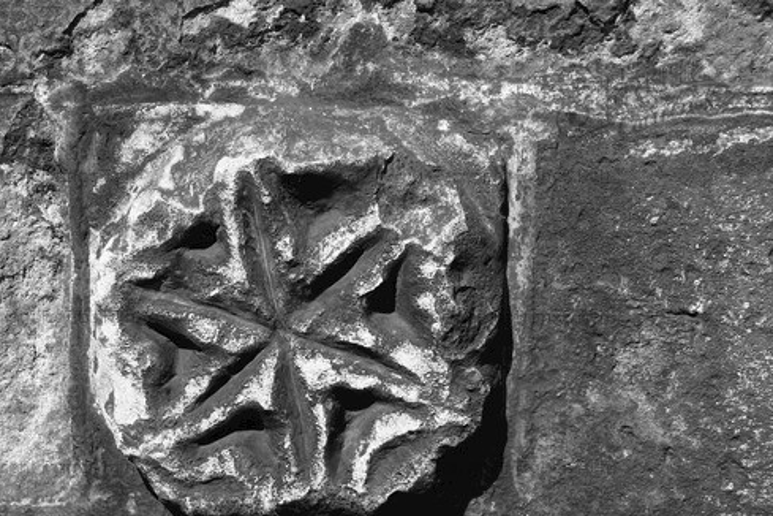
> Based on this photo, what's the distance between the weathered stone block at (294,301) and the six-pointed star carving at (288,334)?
The distance separating the weathered stone block at (294,301) and the six-pointed star carving at (288,334) is roughly 0.9in.
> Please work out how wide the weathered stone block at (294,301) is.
The span of the weathered stone block at (294,301) from edge to edge is 12.7in.
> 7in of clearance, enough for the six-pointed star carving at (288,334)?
No
